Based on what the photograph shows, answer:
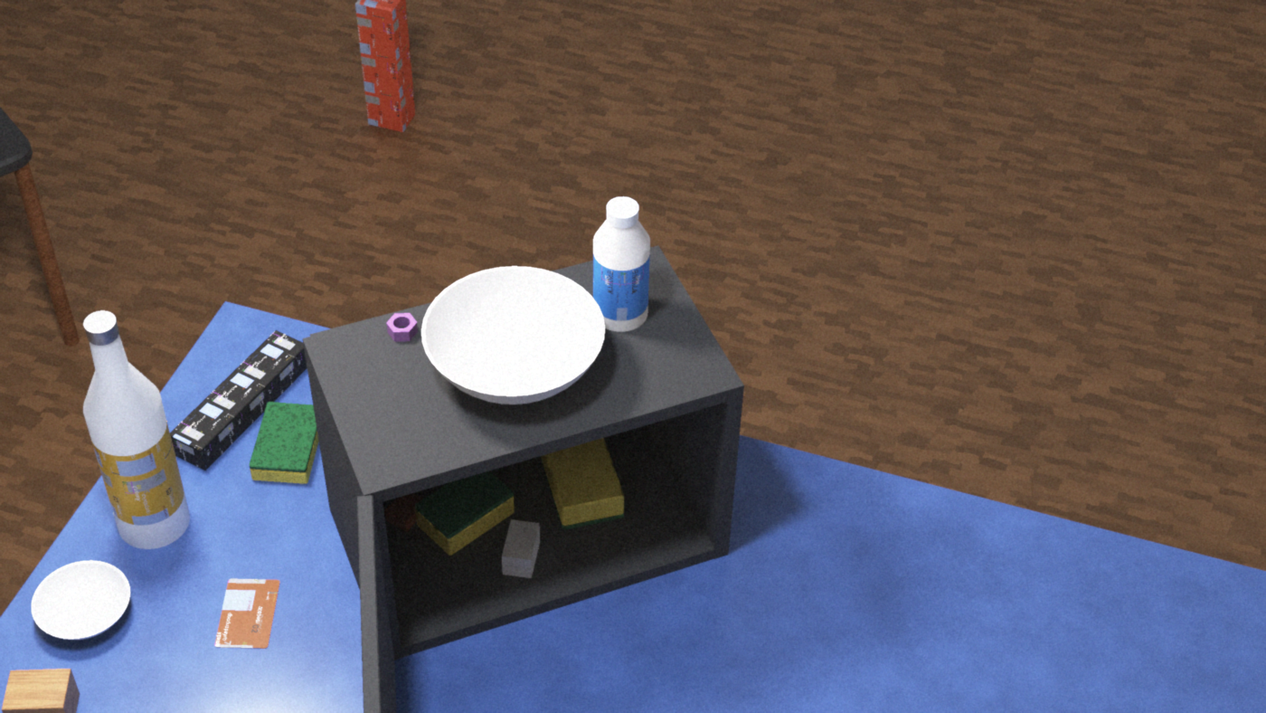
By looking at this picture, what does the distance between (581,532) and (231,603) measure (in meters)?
0.370

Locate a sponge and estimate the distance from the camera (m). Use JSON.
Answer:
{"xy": [464, 510], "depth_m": 1.882}

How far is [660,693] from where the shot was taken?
1.789 metres

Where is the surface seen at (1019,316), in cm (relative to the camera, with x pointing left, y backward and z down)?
(-74.5, -346.2, -7.8)

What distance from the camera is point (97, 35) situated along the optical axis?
13.228 ft

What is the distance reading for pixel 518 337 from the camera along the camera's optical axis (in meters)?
1.757

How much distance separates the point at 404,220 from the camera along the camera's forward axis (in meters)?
3.620

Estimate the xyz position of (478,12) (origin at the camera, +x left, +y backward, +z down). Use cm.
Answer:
(35.4, -412.3, -79.0)

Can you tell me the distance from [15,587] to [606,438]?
1.413 meters

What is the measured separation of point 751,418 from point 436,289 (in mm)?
680

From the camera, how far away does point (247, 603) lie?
1.855 metres

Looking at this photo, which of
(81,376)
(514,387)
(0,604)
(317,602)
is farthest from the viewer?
(81,376)

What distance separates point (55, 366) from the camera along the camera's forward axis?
3.320 m

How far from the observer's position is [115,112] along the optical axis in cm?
384.2

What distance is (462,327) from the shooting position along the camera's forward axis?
174.6 cm

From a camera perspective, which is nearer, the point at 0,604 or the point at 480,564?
the point at 480,564

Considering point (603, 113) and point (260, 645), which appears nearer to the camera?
point (260, 645)

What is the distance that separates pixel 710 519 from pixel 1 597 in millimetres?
1564
